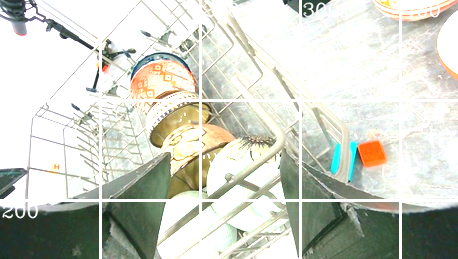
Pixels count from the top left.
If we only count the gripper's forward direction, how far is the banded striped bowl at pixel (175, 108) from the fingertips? 16 cm.
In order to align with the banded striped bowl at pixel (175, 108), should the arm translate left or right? Left.
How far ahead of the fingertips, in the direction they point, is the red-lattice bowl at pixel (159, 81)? 25 cm.
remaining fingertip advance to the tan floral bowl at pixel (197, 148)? 7 cm.
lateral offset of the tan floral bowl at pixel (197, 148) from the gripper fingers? Left by 3 cm.
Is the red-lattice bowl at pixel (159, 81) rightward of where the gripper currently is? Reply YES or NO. NO.
